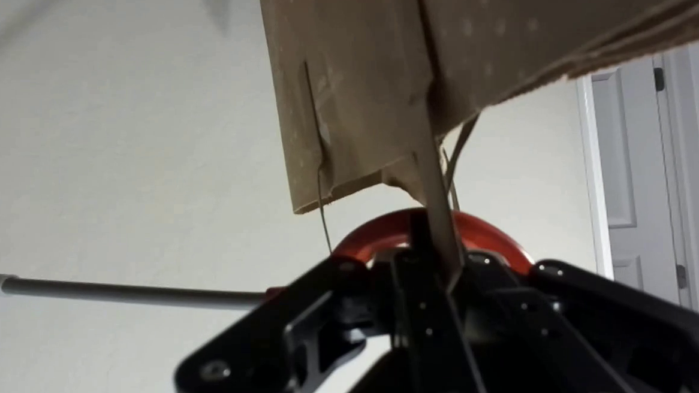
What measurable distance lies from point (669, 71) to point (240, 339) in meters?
1.986

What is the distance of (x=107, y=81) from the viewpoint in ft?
1.462

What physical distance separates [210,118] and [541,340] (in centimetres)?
47.6

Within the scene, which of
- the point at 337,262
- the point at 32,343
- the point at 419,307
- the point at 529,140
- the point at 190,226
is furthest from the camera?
the point at 529,140

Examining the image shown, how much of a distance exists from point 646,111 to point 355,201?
1.494 metres

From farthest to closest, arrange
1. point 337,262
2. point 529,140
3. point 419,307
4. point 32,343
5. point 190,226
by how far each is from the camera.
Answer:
1. point 529,140
2. point 190,226
3. point 32,343
4. point 337,262
5. point 419,307

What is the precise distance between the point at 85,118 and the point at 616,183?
173.1cm

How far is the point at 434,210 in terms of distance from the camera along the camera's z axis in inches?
5.15

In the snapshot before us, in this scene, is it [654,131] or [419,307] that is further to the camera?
[654,131]

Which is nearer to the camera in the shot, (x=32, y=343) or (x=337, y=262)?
(x=337, y=262)

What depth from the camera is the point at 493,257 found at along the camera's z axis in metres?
0.132

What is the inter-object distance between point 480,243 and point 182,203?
400mm

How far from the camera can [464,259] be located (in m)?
0.132

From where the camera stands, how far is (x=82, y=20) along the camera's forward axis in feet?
1.430

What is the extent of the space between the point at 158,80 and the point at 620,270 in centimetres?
171.0

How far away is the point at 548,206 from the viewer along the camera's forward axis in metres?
0.915

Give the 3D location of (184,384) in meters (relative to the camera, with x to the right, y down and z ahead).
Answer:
(-0.030, 0.035, 0.081)

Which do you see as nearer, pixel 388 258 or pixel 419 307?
pixel 419 307

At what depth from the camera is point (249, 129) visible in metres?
0.531

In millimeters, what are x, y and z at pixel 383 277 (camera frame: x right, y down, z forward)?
(10, 24, 128)

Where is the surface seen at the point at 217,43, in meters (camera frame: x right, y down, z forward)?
(-0.154, -0.179, 0.515)

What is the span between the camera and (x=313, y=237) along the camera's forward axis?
0.575m

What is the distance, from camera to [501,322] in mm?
104
